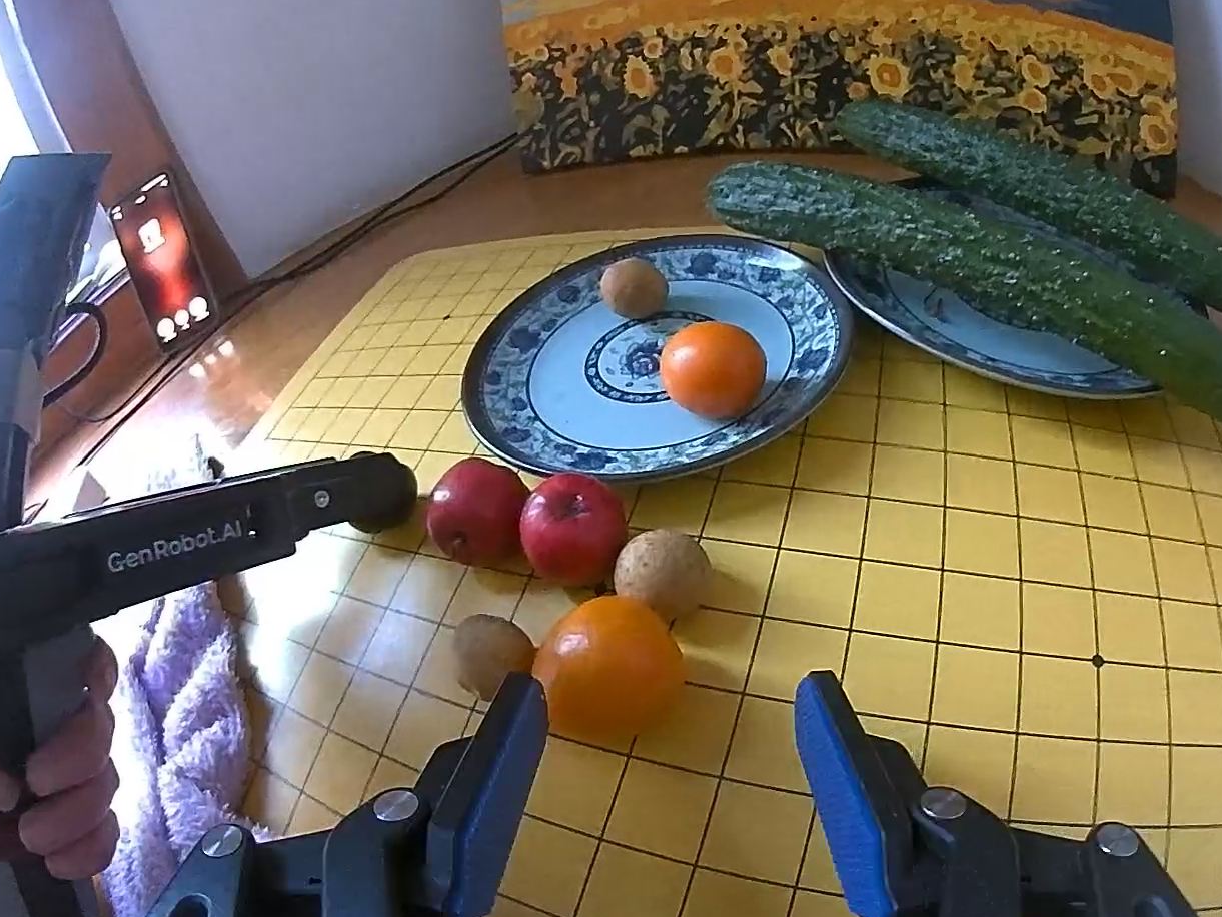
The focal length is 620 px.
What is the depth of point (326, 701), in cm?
16.7
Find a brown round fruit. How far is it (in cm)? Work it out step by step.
Position in the image: (631, 286)
Edge pixels: (600, 288), (667, 288)
Span in pixels = 667 - 600 = 67 px
Actual span ≈ 2.6 cm
Distance from the camera = focal length · actual span / span in pixels = 620 · 2.6 / 67 = 24.1 cm
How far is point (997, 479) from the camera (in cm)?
17.3
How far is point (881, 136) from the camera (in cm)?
25.0
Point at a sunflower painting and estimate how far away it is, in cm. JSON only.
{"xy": [686, 1], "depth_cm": 30.6}
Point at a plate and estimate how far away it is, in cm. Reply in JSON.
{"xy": [558, 385], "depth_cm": 22.8}
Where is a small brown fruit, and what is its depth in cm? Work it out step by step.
Position in the image: (664, 566)
Edge pixels: (623, 547), (704, 593)
Span in pixels = √((704 - 623)² + (593 - 547)²) = 93 px
Actual span ≈ 2.3 cm
Distance from the camera = focal length · actual span / span in pixels = 620 · 2.3 / 93 = 15.3 cm
